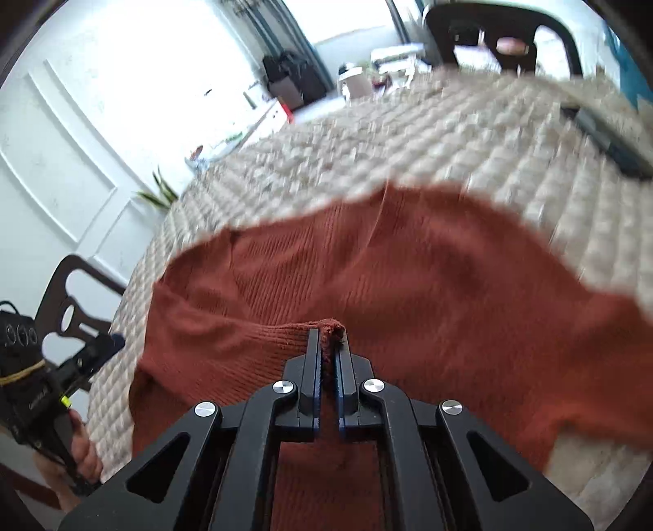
> Please report the distance between the lens and pixel (x=372, y=162). Use inches. Tell me briefly.
Estimated at 9.7 inches.
> Point to a rust sweater.
(x=408, y=286)
> What distance separates pixel (x=353, y=99) from the camera? Use inches. Tell me briefly.
Estimated at 41.8 inches.
